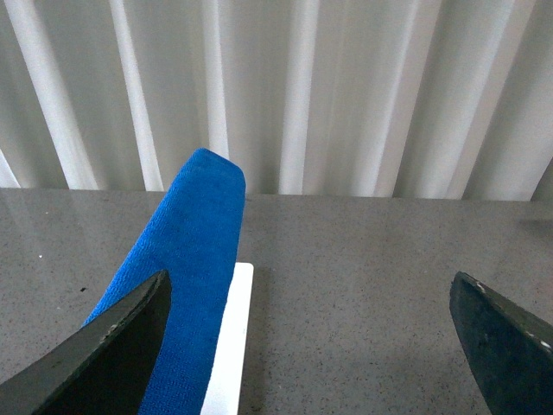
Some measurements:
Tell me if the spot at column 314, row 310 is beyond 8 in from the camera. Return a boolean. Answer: true
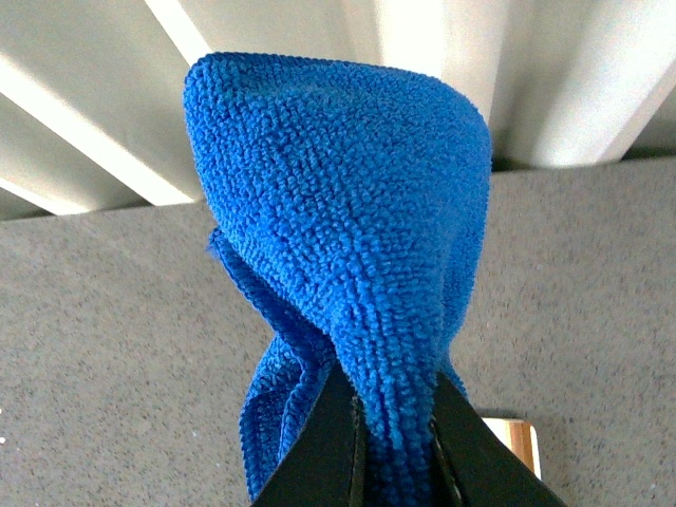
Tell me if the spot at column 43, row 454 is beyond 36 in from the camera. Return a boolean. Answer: false
